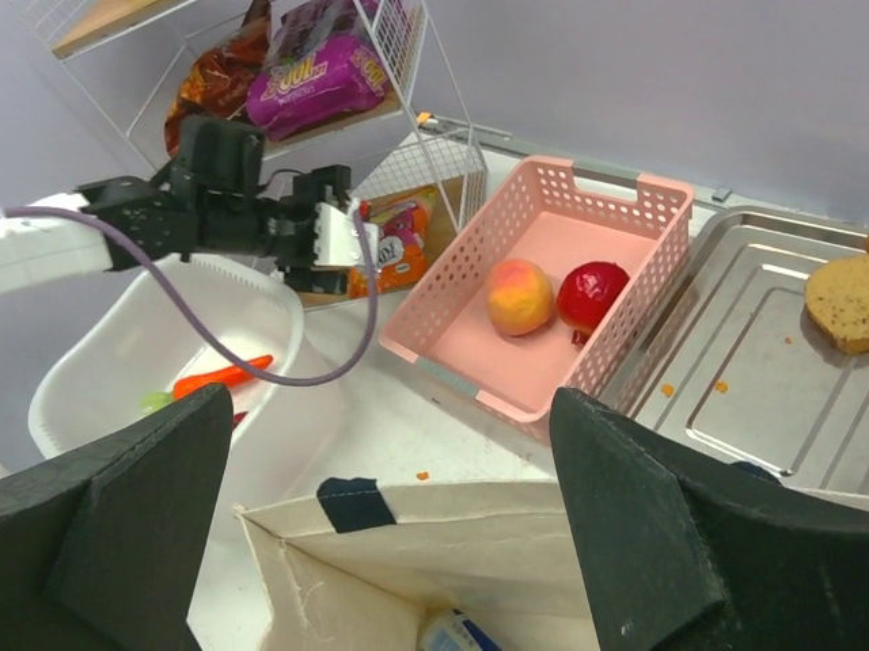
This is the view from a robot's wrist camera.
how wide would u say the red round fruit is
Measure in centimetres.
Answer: Something like 5.4 cm.
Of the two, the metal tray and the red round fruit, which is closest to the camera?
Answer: It's the metal tray.
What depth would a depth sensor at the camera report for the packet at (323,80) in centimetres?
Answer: The packet at (323,80) sits about 53.1 cm away.
